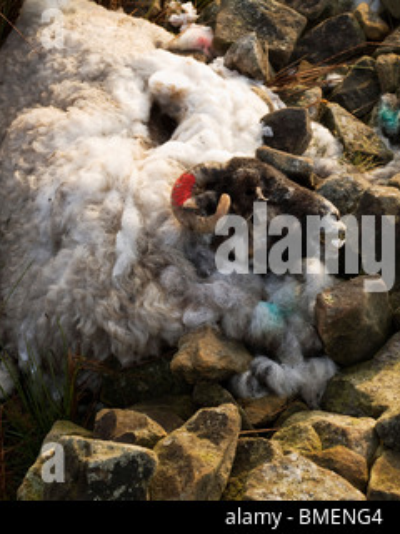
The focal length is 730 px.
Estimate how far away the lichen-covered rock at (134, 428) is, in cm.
317.8
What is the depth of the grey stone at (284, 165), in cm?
433.2
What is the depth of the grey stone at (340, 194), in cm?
429.5
